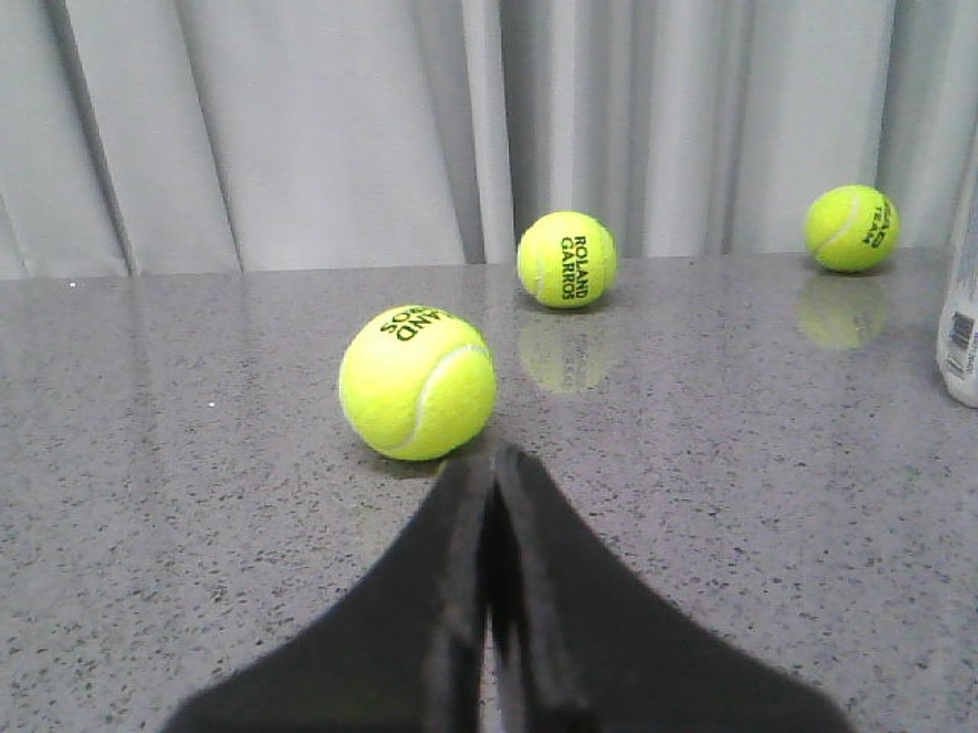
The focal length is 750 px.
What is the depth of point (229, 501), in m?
0.312
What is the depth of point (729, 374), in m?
0.411
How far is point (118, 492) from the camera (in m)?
0.323
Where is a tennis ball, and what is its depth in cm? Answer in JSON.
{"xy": [416, 382], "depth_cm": 29.8}
